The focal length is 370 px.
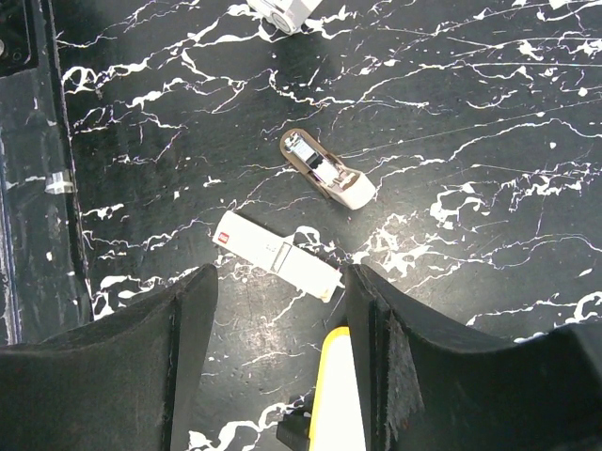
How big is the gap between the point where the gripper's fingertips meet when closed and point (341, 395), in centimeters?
15.6

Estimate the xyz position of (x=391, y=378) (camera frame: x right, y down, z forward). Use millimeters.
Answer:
(20, 33, 82)

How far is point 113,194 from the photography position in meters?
0.339

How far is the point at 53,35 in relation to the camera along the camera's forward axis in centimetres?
36.1

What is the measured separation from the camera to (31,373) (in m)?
0.045

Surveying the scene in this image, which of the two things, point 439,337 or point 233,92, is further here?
point 233,92

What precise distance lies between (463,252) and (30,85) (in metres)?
0.434

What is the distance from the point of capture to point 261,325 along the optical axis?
311 millimetres

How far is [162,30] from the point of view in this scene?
0.345 meters

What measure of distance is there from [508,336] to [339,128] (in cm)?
21.5

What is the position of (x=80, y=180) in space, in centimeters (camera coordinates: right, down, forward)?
(-20.8, -4.5, 34.4)

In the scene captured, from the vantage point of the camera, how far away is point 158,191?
333 mm

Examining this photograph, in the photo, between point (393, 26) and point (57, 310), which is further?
point (57, 310)

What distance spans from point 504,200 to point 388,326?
25.6 centimetres

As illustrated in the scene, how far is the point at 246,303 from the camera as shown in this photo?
315 millimetres

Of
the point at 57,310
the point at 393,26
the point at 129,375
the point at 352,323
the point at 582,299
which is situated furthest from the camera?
the point at 57,310

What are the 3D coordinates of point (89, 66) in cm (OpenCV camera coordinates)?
(-20.4, -15.7, 35.2)

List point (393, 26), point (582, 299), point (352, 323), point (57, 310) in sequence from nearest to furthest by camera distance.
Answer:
point (352, 323) → point (582, 299) → point (393, 26) → point (57, 310)

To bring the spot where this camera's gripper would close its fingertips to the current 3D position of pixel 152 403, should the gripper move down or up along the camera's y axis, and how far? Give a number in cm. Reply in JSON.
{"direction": "down", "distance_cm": 2.2}

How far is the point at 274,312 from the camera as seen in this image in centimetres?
31.1

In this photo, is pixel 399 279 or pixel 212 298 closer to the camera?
pixel 212 298

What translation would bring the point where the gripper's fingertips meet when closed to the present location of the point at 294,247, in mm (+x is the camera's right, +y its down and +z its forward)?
(3, -2, 151)

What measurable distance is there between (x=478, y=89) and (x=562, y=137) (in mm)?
76

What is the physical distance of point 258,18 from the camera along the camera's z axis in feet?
1.092

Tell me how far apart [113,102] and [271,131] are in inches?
6.16

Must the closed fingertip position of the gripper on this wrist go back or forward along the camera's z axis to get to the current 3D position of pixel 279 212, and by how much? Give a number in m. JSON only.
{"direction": "forward", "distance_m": 0.167}

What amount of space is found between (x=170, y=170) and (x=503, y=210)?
0.933 feet
